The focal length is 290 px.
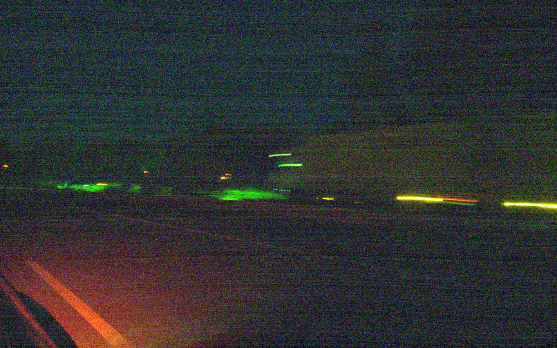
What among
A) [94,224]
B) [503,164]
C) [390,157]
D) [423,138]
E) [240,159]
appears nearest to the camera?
[94,224]

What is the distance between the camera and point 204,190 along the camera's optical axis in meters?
11.4

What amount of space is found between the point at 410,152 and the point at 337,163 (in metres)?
3.57

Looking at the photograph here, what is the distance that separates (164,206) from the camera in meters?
11.6

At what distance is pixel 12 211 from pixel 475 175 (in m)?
20.9

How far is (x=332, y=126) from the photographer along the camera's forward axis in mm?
61382

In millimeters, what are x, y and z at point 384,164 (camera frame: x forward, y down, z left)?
(13404, -366, -5105)

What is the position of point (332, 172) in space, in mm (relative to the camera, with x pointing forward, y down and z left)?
(15160, -43, -3075)

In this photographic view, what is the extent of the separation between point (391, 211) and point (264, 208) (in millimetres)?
3401

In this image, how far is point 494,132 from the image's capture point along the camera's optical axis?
10.7 m

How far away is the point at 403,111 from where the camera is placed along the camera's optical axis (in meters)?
28.6

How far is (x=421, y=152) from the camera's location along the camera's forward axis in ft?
40.6

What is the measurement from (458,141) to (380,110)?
1048 centimetres

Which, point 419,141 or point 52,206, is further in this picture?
point 52,206

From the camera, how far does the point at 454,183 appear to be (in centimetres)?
1155

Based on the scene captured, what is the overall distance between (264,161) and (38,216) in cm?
5595

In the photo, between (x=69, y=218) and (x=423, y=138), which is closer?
(x=69, y=218)

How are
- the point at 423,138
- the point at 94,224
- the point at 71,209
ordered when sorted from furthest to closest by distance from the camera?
the point at 71,209
the point at 423,138
the point at 94,224

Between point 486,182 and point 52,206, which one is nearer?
point 486,182

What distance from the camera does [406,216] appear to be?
213 inches

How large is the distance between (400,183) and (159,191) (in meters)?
10.4

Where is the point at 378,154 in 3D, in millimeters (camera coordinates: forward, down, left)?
(13569, -833, -4901)

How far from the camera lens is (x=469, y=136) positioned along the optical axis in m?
11.2
